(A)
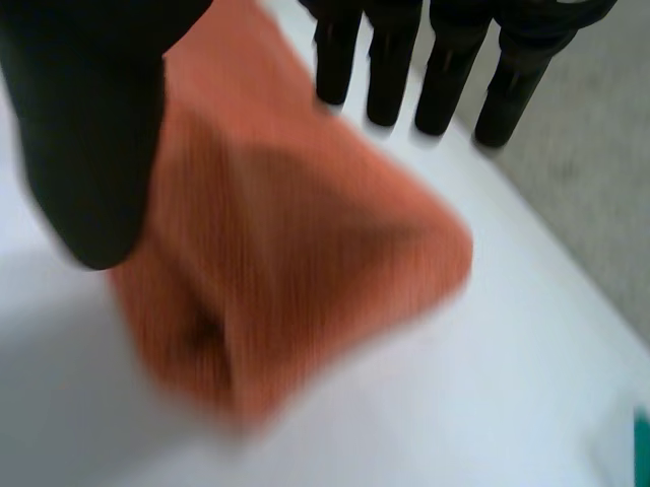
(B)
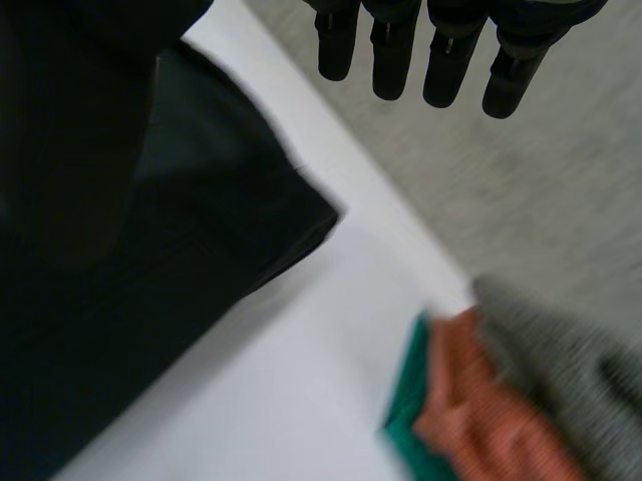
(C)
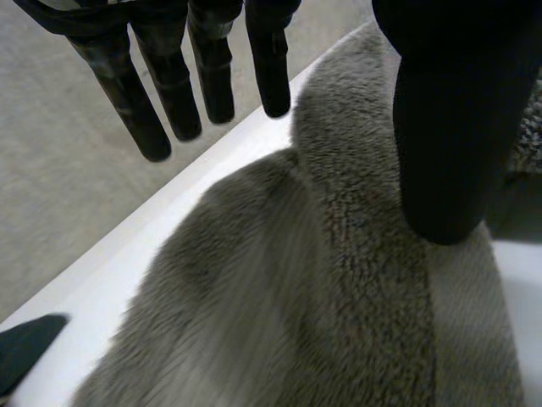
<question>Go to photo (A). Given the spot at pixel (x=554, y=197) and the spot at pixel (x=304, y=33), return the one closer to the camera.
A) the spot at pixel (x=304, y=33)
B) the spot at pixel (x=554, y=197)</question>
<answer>A) the spot at pixel (x=304, y=33)</answer>
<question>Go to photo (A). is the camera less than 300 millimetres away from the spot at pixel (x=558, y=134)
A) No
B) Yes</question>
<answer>A) No</answer>
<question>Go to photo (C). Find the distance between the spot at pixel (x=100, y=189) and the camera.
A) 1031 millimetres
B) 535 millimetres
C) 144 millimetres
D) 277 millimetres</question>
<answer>B) 535 millimetres</answer>
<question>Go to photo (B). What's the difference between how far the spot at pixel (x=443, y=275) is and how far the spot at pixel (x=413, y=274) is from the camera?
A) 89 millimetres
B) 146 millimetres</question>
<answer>A) 89 millimetres</answer>
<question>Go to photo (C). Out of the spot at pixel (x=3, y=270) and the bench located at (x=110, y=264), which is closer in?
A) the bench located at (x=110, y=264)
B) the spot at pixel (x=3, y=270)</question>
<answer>A) the bench located at (x=110, y=264)</answer>
